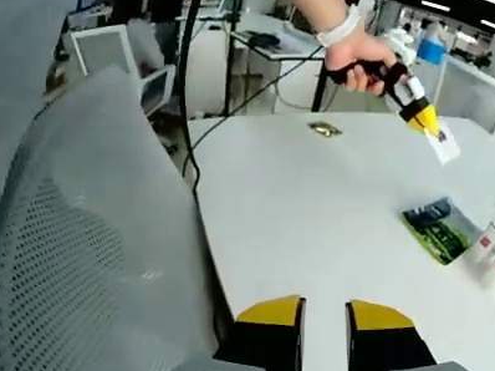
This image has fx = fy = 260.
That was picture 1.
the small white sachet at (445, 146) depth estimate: 30 cm
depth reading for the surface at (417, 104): 29 cm
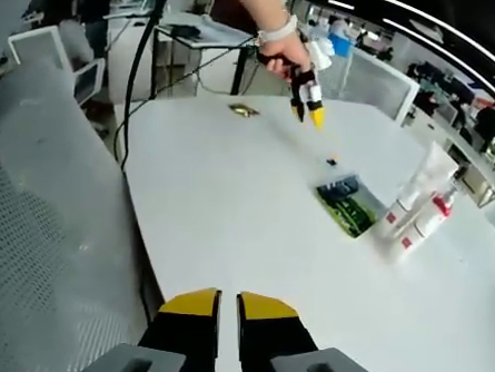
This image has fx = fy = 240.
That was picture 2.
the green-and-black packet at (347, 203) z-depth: 40 cm
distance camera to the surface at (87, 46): 92 cm
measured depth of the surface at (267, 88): 284 cm
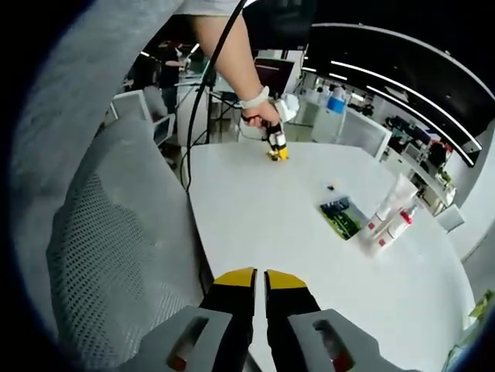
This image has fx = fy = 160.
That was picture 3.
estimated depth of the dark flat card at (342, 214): 38 cm
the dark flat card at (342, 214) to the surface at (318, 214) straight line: 8 cm
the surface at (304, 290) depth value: 7 cm
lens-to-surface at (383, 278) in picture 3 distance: 25 cm
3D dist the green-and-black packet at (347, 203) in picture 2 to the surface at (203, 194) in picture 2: 25 cm
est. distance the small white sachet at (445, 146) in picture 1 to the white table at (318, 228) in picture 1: 23 cm
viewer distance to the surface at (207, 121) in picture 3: 149 cm
